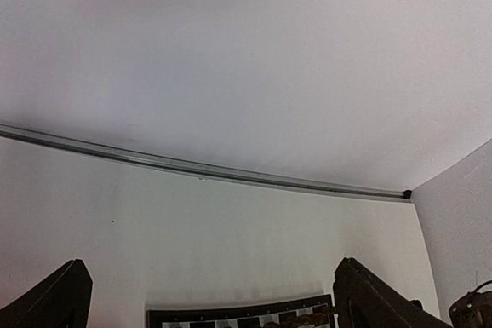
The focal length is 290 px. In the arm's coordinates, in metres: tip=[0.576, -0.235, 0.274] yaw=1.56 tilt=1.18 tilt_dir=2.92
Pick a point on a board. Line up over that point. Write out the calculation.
Board: at (239, 318)
Going straight down, the gripper lands at: (108, 308)
Error right in the image ≈ 0.158 m
Error up in the image ≈ 0.000 m
Image right, in the arm's axes = (cos(yaw), sin(yaw)) = (cos(1.56), sin(1.56)) = (0.011, 1.000)
Image up, in the arm's axes = (-sin(yaw), cos(yaw)) = (-1.000, 0.011)
Move = error right * image right + error up * image up = 0.158 * (0.011, 1.000) + 0.000 * (-1.000, 0.011) = (0.002, 0.158) m
New position = tip + move = (0.576, -0.235) + (0.002, 0.158) = (0.578, -0.077) m
Length of the move = sqrt(0.002^2 + 0.158^2) = 0.158 m
Lined up already (within 0.02 m)? 0.158 >= 0.02, so no
